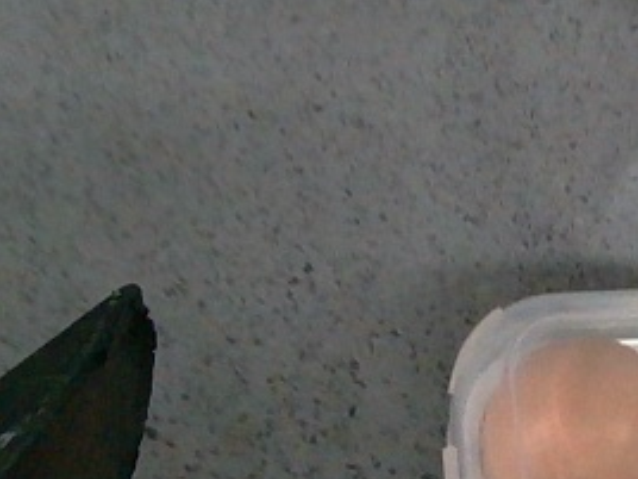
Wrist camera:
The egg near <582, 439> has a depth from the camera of 17.7 cm.
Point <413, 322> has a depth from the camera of 25.7 cm.
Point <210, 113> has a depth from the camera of 29.7 cm.
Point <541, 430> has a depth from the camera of 17.9 cm.
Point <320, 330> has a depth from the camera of 25.8 cm.
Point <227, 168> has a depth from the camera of 28.7 cm.
